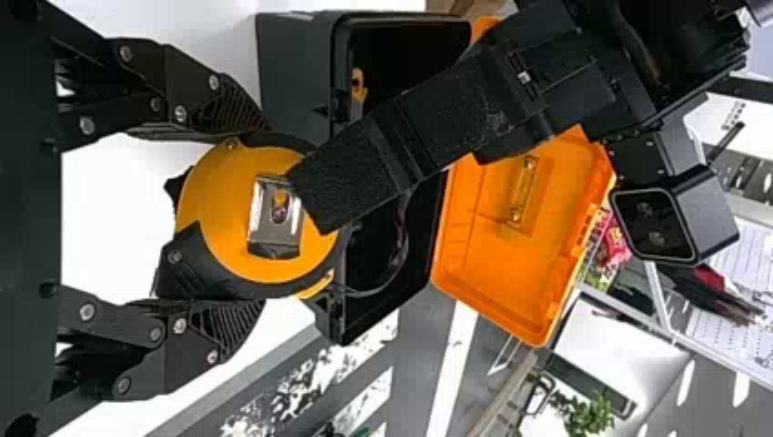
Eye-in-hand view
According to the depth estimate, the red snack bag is 96.8 centimetres from the camera.
